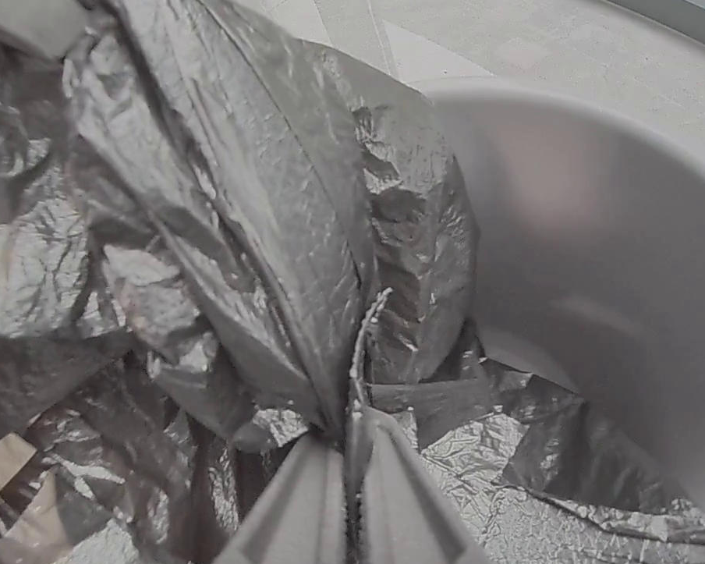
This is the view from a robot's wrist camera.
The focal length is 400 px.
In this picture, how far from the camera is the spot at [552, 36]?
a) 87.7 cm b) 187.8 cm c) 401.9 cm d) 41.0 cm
d)
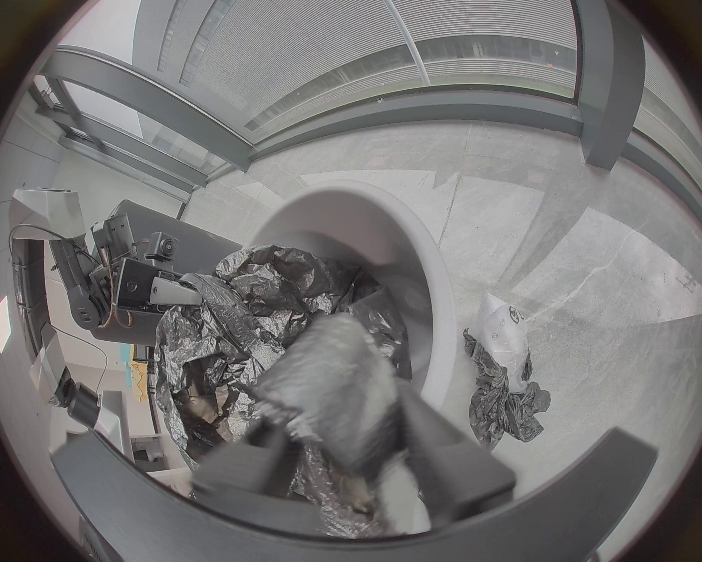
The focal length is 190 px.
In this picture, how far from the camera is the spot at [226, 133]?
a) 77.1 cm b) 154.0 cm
a)
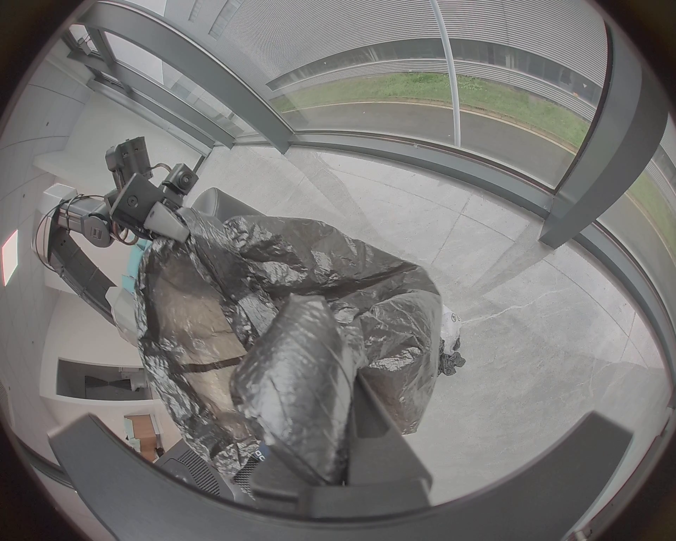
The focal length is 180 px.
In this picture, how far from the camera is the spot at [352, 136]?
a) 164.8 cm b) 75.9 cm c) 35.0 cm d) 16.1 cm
b)
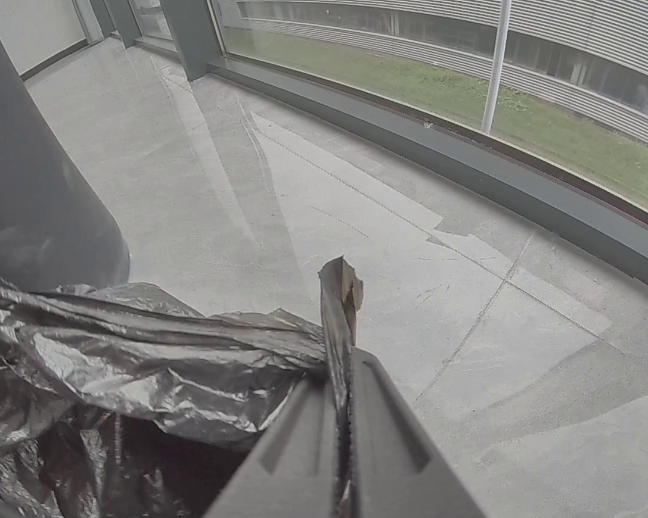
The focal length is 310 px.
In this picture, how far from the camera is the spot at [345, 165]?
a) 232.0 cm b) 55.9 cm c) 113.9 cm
b)
